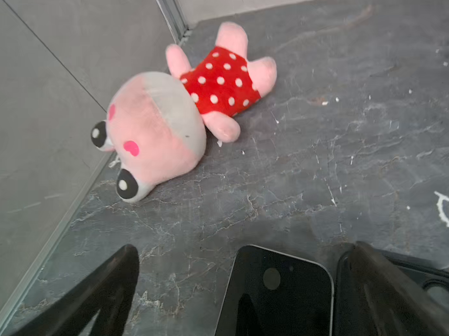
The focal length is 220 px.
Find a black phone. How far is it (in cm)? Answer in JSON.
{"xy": [278, 301], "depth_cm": 14.9}
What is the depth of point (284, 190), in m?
0.201
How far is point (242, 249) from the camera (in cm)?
17.2
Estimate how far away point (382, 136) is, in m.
0.209
